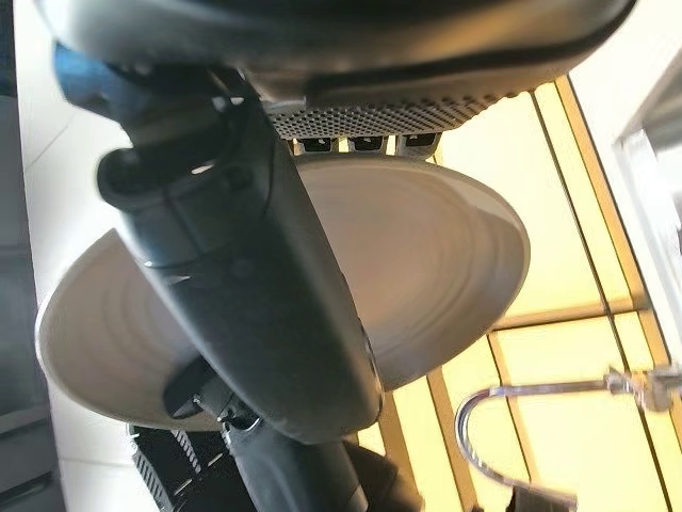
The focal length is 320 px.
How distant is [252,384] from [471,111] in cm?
7.7

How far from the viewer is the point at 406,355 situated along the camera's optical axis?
24.4 centimetres

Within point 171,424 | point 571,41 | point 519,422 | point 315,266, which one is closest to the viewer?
point 571,41

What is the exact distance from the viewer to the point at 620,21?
0.04 meters

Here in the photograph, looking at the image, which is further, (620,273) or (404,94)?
(620,273)

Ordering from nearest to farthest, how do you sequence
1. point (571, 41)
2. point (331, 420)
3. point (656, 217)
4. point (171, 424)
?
point (571, 41)
point (331, 420)
point (171, 424)
point (656, 217)

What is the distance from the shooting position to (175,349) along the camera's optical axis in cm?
15.8

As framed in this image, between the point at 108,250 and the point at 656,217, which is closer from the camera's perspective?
the point at 108,250

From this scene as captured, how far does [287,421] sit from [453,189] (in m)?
0.10

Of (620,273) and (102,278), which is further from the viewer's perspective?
(620,273)

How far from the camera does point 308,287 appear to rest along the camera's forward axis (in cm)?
6.6

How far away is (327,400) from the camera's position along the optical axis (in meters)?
0.08

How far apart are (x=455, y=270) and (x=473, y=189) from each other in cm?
6.6

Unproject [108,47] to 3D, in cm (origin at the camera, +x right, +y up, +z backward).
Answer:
(-3.1, 2.9, -4.2)

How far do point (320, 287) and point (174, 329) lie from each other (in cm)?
11.2

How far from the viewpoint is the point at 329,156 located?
0.346ft

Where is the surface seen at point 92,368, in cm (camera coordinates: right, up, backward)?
(-11.0, -4.5, -14.3)

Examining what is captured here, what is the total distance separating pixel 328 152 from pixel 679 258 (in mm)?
573

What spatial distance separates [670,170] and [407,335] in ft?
1.61

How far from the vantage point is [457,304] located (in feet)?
0.68

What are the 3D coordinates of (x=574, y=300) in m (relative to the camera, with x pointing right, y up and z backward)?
(0.456, -0.066, -0.627)

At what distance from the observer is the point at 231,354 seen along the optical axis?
68mm

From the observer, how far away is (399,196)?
0.13 m
